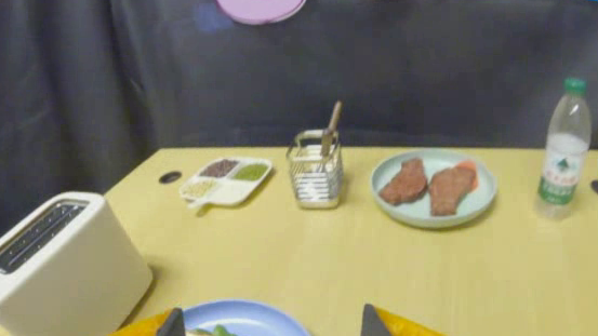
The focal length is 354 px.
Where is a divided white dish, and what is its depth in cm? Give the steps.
Location: (225, 181)
Edge pixels: (179, 187), (266, 177)
Apparent span = √((266 − 179)² + (187 − 177)²) = 88 px
Actual span ≈ 17.0 cm
Depth = focal length × actual span ÷ apparent span = 354 × 17.0 ÷ 88 = 68.4 cm
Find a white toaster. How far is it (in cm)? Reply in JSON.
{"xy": [58, 276], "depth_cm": 30.2}
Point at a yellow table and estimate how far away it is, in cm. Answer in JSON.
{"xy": [548, 287], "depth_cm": 31.4}
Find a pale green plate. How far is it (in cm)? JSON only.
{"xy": [434, 190], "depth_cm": 51.1}
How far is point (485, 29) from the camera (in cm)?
53.8
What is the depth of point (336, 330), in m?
0.345
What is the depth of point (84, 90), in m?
0.842
